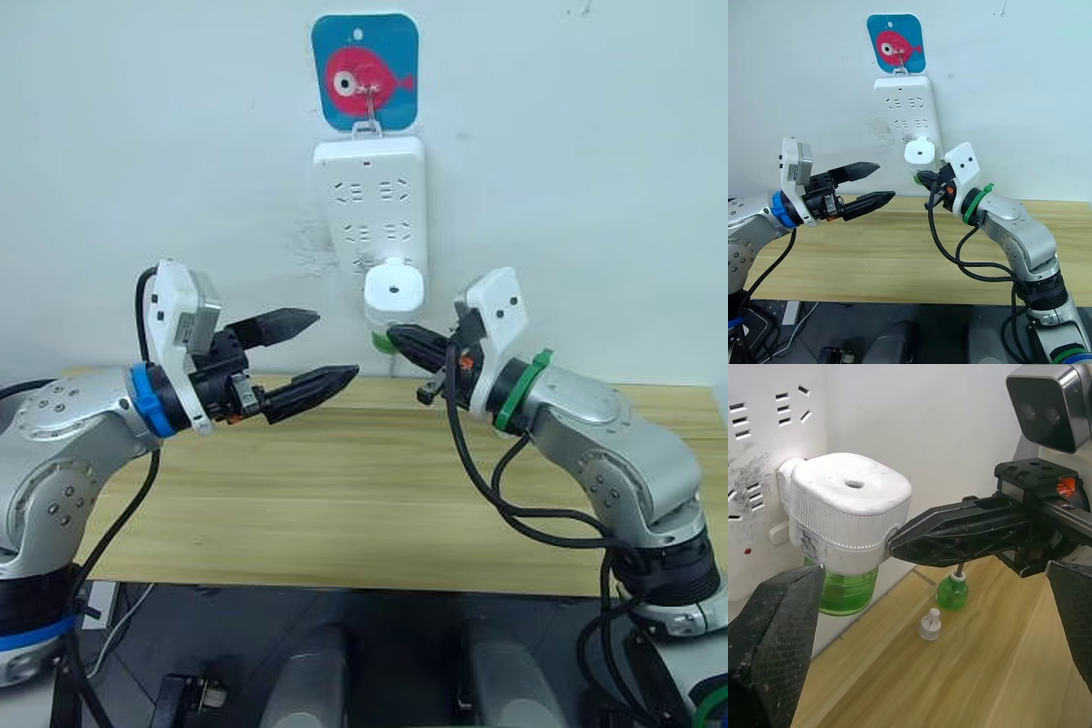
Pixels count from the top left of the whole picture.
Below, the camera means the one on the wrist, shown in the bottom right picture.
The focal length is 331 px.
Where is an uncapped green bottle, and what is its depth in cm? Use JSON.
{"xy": [951, 593], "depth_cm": 43.2}
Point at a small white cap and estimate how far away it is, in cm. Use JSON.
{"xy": [929, 625], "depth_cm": 39.4}
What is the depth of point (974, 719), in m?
0.34
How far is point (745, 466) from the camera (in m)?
0.16
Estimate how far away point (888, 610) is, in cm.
43.5
